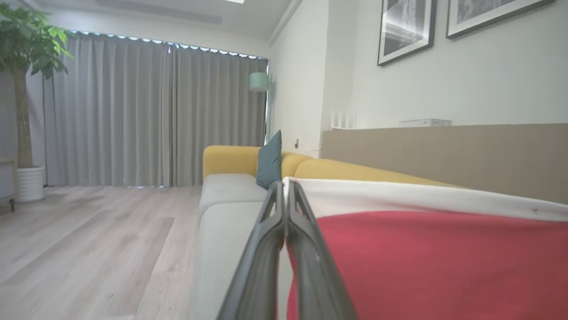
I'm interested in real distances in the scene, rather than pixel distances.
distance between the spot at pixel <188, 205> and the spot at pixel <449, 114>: 8.0 feet.
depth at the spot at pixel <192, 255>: 4.6 feet.
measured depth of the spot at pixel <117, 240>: 5.0 feet.
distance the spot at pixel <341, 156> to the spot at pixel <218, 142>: 7.8 feet.
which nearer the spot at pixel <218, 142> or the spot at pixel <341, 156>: The spot at pixel <341, 156>.
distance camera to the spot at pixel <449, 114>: 3.6 feet.
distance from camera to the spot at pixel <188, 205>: 7.9 feet.
